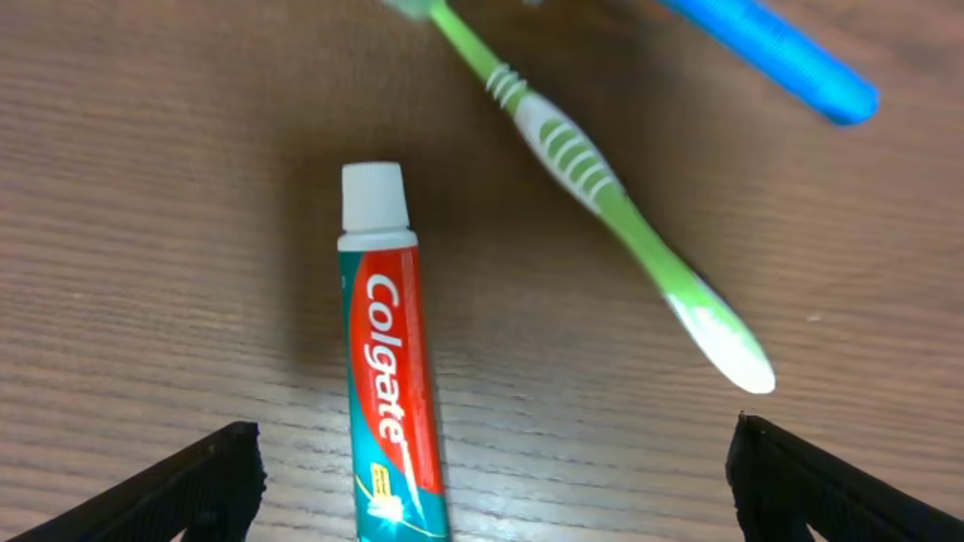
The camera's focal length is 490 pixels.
Input: Would pushing the blue razor handle at 784,60 away from the toothbrush at 603,211 send it rightward in this image? Answer in JSON.
Output: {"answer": "yes"}
Input: Would the toothbrush at 603,211 have to shift right in the image to move horizontally toward the toothpaste at 389,399? Answer in JSON.
Output: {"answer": "no"}
Input: Which of the blue razor handle at 784,60 or the toothbrush at 603,211 has the larger y coordinate if y increases downward in the image? Answer in JSON.
Output: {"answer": "the toothbrush"}
Input: If this photo were mirrored horizontally, which would appear on the right, the blue razor handle at 784,60 or the toothpaste at 389,399? Answer in JSON.
Output: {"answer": "the toothpaste"}
